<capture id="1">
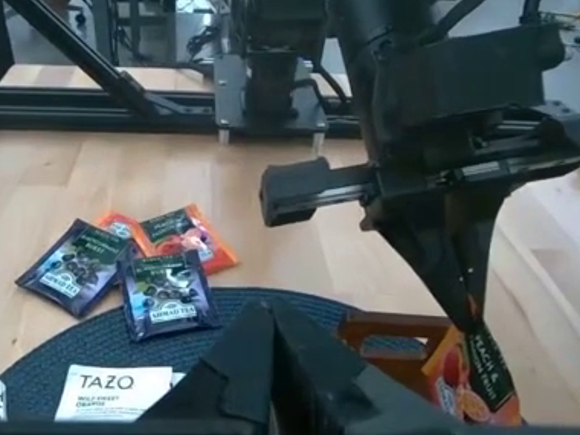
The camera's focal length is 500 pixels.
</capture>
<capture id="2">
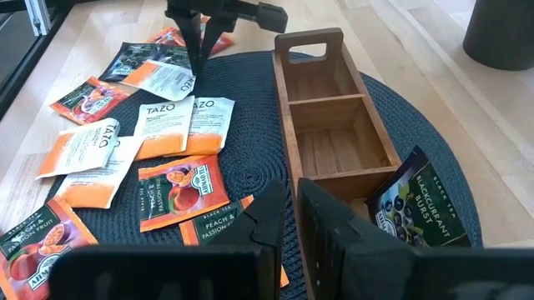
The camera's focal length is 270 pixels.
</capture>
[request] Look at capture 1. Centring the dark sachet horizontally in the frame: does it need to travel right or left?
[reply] right
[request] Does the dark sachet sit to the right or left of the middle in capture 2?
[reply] right
